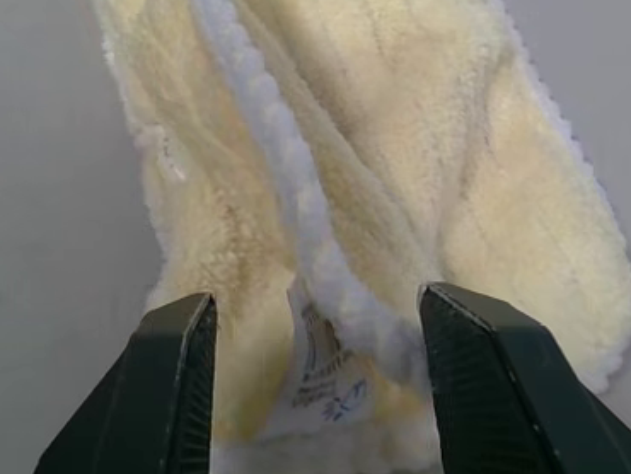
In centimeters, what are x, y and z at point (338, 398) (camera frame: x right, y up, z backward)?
(0.3, -2.4, -10.1)

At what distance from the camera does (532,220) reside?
13.6 centimetres

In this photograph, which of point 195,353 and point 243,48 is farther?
point 243,48

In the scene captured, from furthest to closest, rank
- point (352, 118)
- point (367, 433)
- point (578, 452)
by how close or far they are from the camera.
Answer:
point (352, 118)
point (367, 433)
point (578, 452)

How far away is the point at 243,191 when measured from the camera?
0.375ft

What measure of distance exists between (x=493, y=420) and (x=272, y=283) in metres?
0.044

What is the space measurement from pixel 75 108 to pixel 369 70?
0.069 metres

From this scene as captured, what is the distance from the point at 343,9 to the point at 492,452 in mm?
118

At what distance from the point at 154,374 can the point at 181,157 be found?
0.220ft

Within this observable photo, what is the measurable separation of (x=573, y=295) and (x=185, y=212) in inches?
2.91

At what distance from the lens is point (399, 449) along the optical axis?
0.341ft

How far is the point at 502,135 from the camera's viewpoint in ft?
0.484

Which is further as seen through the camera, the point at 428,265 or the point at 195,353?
the point at 428,265

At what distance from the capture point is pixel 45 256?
13.8cm

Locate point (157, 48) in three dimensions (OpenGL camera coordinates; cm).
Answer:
(-3.2, 3.8, -13.6)

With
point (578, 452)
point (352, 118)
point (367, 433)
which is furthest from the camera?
point (352, 118)

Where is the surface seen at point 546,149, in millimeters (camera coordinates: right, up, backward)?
(48, 18, -145)

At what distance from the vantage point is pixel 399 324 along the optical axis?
9.1 cm

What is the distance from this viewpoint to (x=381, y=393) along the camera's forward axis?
10.3cm

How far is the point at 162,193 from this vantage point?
13.6 cm

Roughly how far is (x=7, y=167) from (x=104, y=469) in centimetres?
10.9

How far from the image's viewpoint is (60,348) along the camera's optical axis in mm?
126

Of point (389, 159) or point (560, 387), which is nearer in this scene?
point (560, 387)
